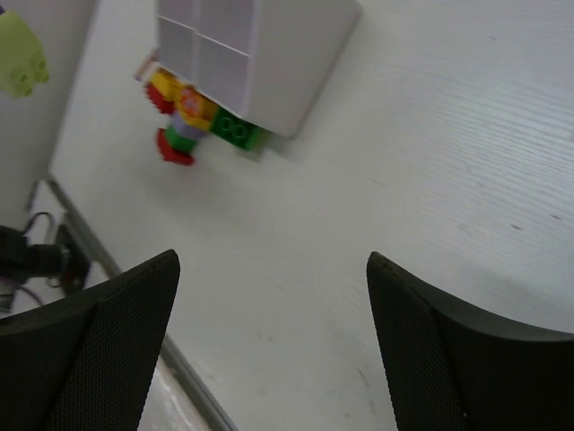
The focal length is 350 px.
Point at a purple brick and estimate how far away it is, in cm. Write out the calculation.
Pixel: (186, 130)
Edge pixels: (172, 118), (200, 139)
Size in pixels = sqrt((200 - 172)**2 + (139 - 118)**2) = 35 px
Physical size ~ 4.4 cm
Depth = focal length * physical size / size in pixels = 350 * 4.4 / 35 = 44.0 cm
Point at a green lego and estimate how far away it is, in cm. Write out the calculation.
Pixel: (22, 60)
Edge pixels: (24, 22), (24, 96)
Size in pixels = 96 - 22 = 74 px
Physical size ~ 4.8 cm
Depth = focal length * physical size / size in pixels = 350 * 4.8 / 74 = 22.7 cm
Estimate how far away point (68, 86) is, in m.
0.83
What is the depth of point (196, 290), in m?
0.43
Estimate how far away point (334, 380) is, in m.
0.30
